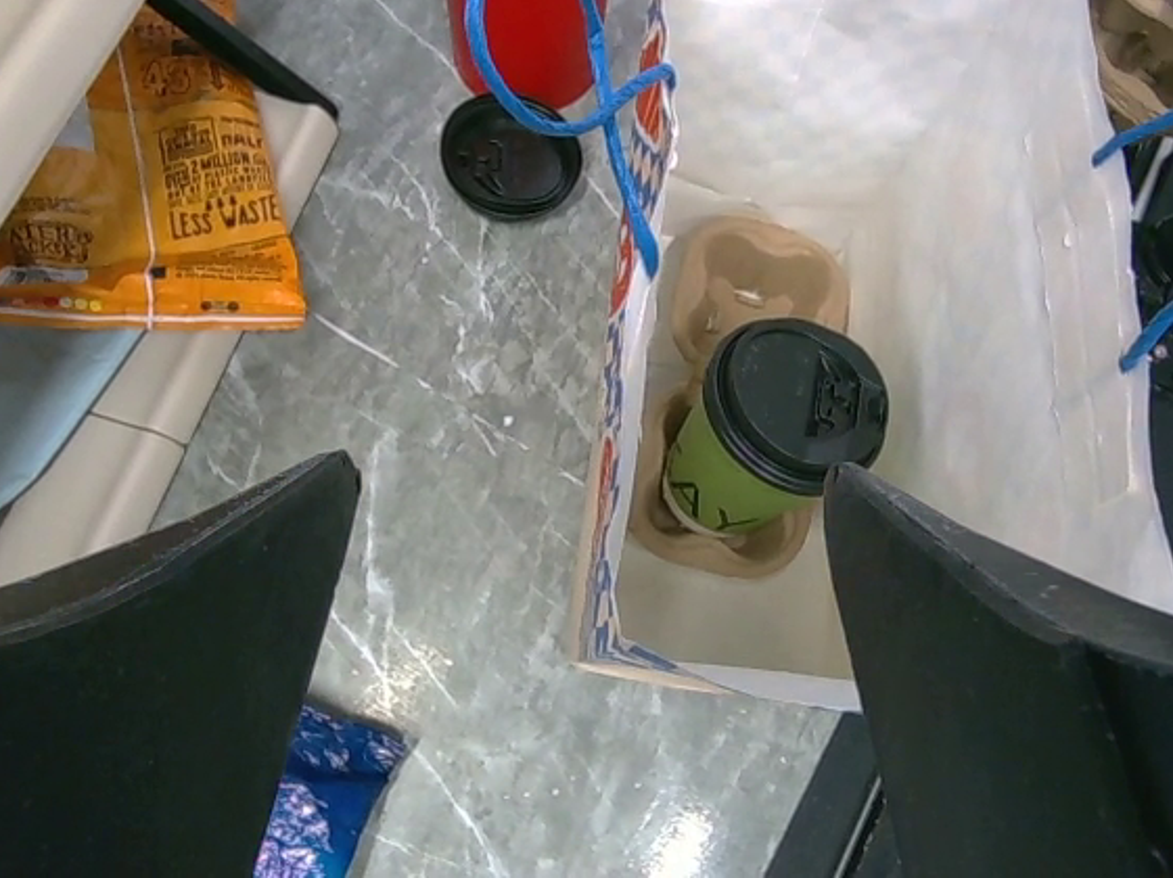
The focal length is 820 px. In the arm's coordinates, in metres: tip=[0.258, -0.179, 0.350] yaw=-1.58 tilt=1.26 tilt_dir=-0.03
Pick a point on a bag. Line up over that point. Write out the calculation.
Bag: pixel (875, 40)
Going straight down, the gripper lands at: (561, 629)
Offset right in the picture ≈ 0.130 m
Offset up in the picture ≈ 0.244 m
Picture right, in the arm's axes = (cos(yaw), sin(yaw)) = (cos(-1.58), sin(-1.58)) = (-0.009, -1.000)
Picture up, in the arm's axes = (-sin(yaw), cos(yaw)) = (1.000, -0.009)
Move = offset right × picture right + offset up × picture up = 0.130 × (-0.009, -1.000) + 0.244 × (1.000, -0.009) = (0.243, -0.132) m
New position = tip + move = (0.258, -0.179) + (0.243, -0.132) = (0.501, -0.311) m
Length of the move = √(0.243² + (-0.132)²) = 0.277 m
Lined up before moving (within 0.02 m)? 0.277 ≥ 0.02, so no
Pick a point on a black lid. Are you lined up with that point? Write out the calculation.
Black lid: pixel (511, 172)
Going straight down, the gripper lands at: (561, 629)
Offset right in the picture ≈ -0.046 m
Offset up in the picture ≈ 0.286 m
Picture right, in the arm's axes = (cos(yaw), sin(yaw)) = (cos(-1.58), sin(-1.58)) = (-0.009, -1.000)
Picture up, in the arm's axes = (-sin(yaw), cos(yaw)) = (1.000, -0.009)
Move = offset right × picture right + offset up × picture up = -0.046 × (-0.009, -1.000) + 0.286 × (1.000, -0.009) = (0.286, 0.043) m
New position = tip + move = (0.258, -0.179) + (0.286, 0.043) = (0.544, -0.136) m
Length of the move = √(0.286² + 0.043²) = 0.289 m
Lined up (within 0.02 m)? 0.289 ≥ 0.02, so no
